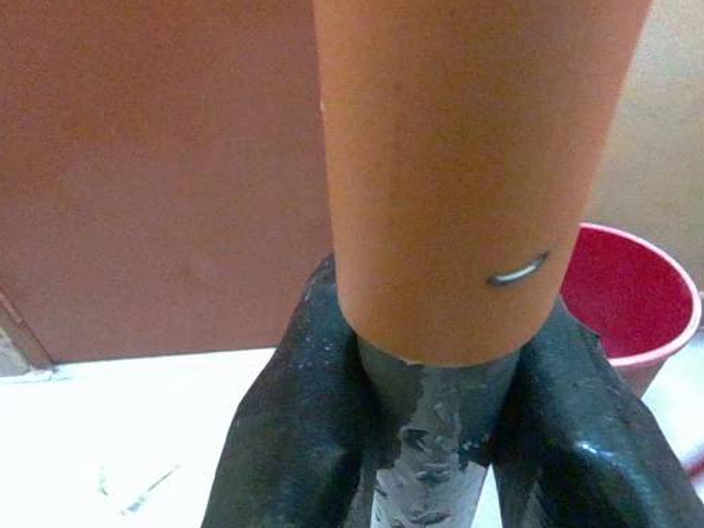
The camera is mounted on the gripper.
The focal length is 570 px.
> In this picture, how far from the camera is the orange sleeve at pixel (474, 136)? Give it in meters. Reply in plain English.
The orange sleeve at pixel (474, 136) sits 0.054 m from the camera.
> How far is the spot at (502, 362) located from the orange sleeve at pixel (474, 136)? Give it in meters. Reply in plain English.
The spot at (502, 362) and the orange sleeve at pixel (474, 136) are 0.026 m apart.
> Straight-line distance, the spot at (76, 473) to the spot at (179, 288)? Give it in meters. Reply in plain English.
The straight-line distance between the spot at (76, 473) and the spot at (179, 288) is 0.323 m.
> If I drew a straight line from the spot at (351, 356) to the spot at (114, 449), how long would it be? Give it in meters. Reply in plain English.
distance from the spot at (351, 356) to the spot at (114, 449) is roughly 0.978 m
